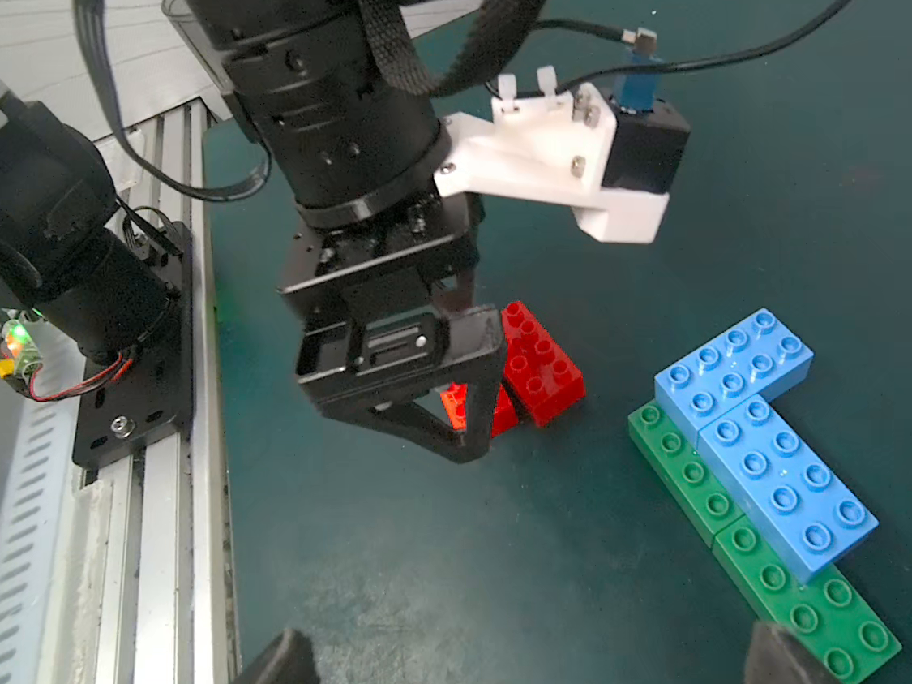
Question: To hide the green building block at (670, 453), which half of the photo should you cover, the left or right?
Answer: right

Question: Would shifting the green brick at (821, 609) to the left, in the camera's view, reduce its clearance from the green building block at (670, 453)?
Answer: yes

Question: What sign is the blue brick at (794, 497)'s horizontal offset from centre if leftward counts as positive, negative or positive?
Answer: negative

